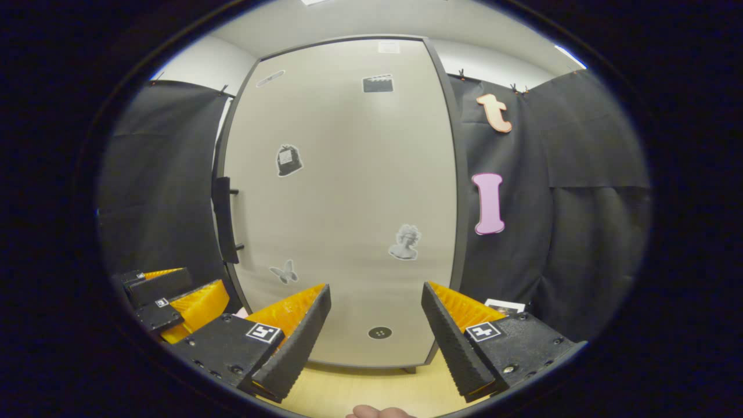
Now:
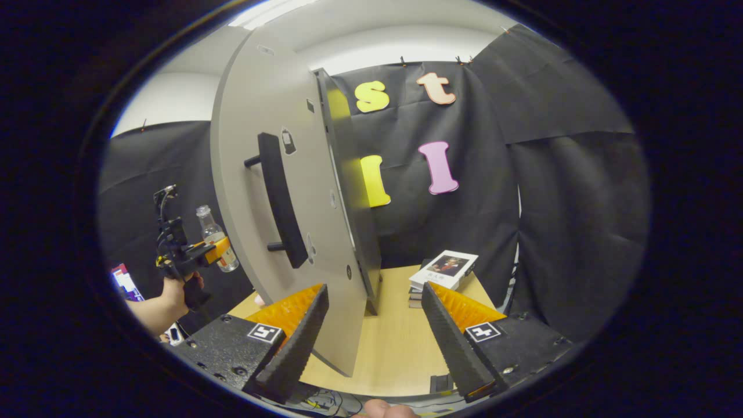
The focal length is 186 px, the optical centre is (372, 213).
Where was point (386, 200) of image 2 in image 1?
hidden
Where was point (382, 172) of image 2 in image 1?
hidden
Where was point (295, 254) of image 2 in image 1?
moved
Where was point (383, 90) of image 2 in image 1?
hidden
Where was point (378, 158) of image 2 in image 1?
hidden
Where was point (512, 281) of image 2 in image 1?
hidden
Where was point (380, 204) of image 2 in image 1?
hidden
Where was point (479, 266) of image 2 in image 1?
hidden
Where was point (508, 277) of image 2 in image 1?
hidden
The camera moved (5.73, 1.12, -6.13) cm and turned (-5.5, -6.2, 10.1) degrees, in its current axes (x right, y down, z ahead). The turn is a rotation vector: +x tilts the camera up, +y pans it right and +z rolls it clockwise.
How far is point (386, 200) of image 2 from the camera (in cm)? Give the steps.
Match in image 1: hidden, so can't triangulate
Depth by eye ≈ 87.5 cm
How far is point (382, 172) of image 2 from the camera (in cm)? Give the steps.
Match in image 1: hidden, so can't triangulate
Depth by eye ≈ 88.9 cm
